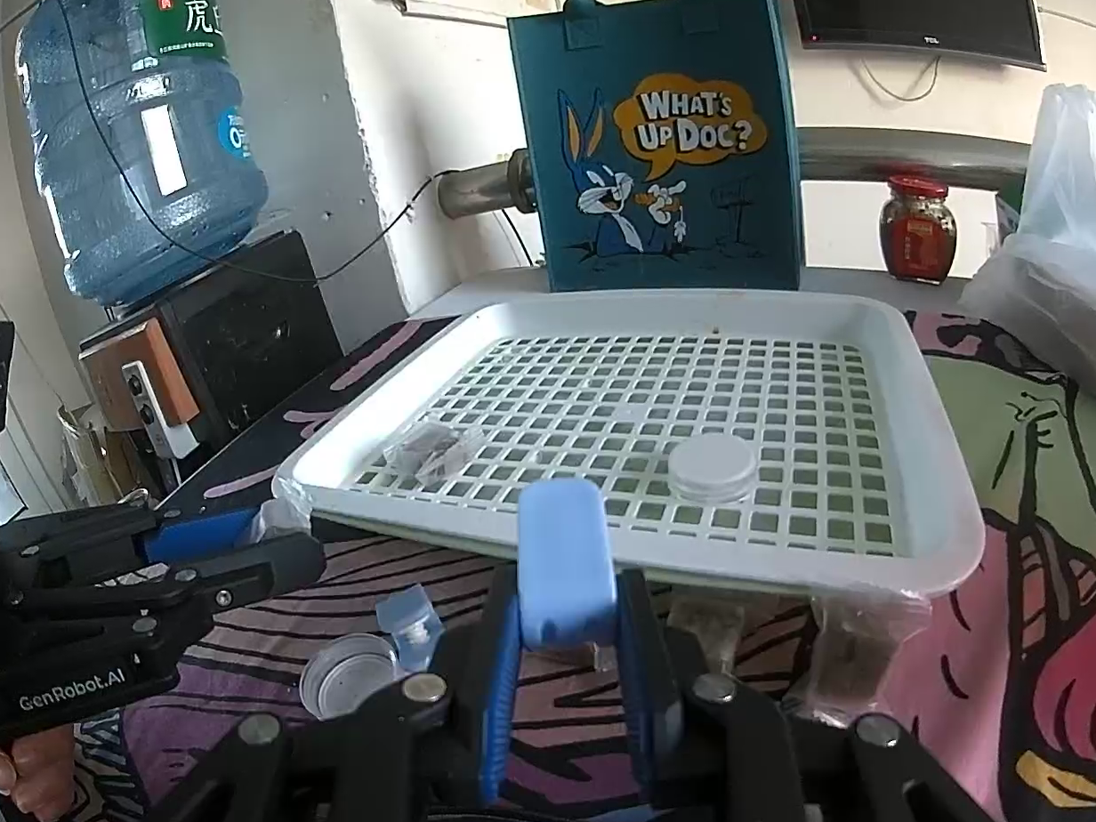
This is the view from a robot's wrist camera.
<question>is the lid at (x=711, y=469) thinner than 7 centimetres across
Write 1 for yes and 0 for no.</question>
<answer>1</answer>
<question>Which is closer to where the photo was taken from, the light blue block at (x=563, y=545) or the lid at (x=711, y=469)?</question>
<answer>light blue block</answer>
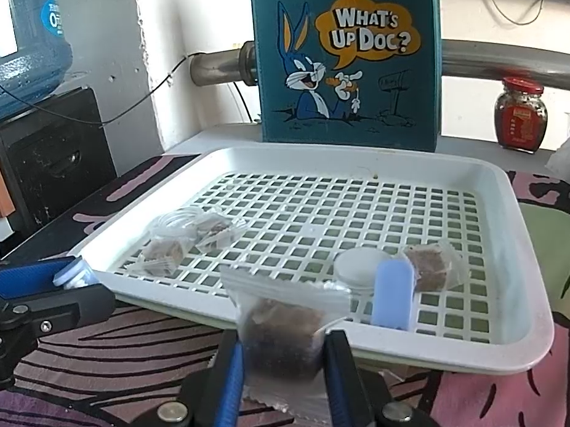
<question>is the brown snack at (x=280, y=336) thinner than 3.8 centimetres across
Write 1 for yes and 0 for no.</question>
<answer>1</answer>
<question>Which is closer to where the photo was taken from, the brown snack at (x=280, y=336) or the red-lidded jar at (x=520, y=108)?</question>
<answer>brown snack</answer>
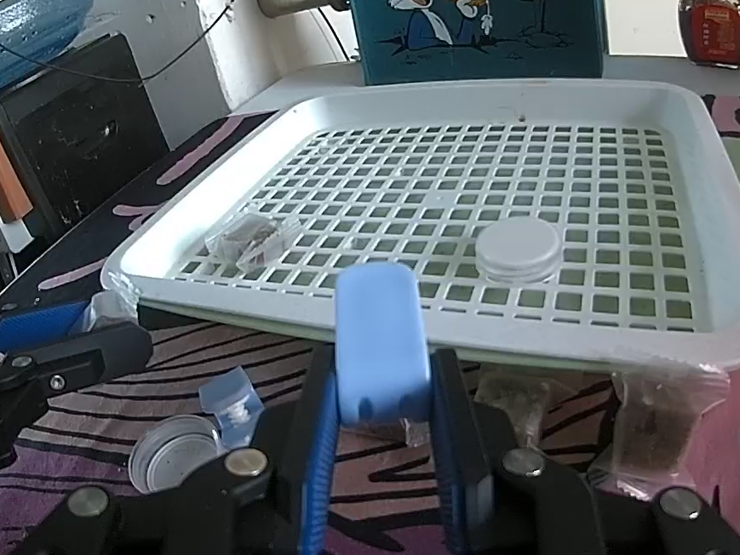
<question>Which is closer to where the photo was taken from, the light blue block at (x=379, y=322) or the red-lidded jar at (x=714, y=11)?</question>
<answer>light blue block</answer>
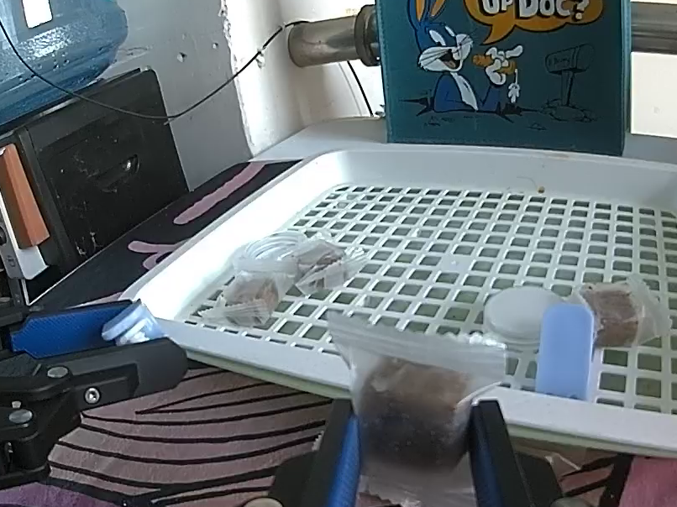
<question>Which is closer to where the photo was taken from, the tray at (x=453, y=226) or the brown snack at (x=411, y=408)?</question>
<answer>brown snack</answer>
